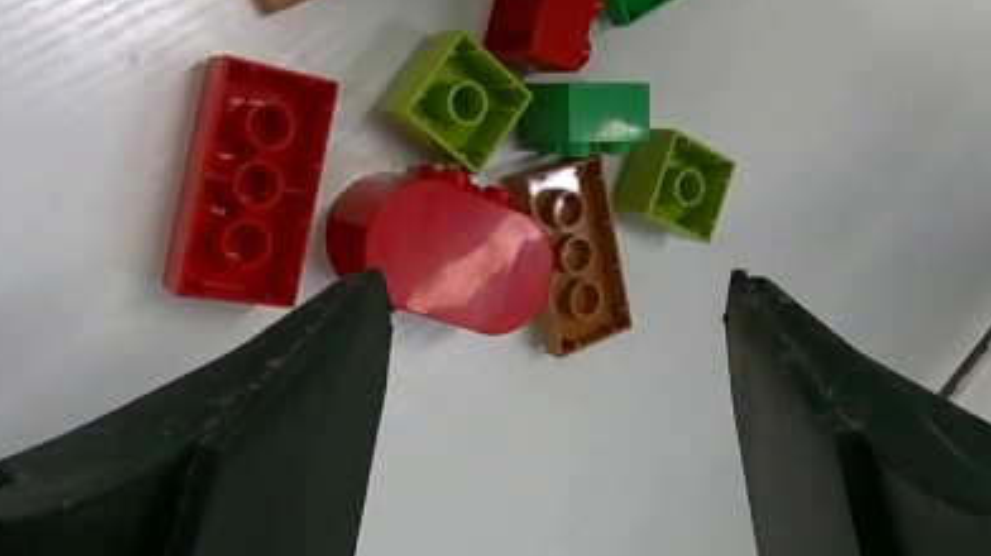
(1) Does the red flat brick at x=254, y=180 span less than 20 mm in width?
Solution: Nope.
(2) Please say which way the red flat brick at x=254, y=180 must be moved horizontally for it to be centred in this photo.
Solution: Right.
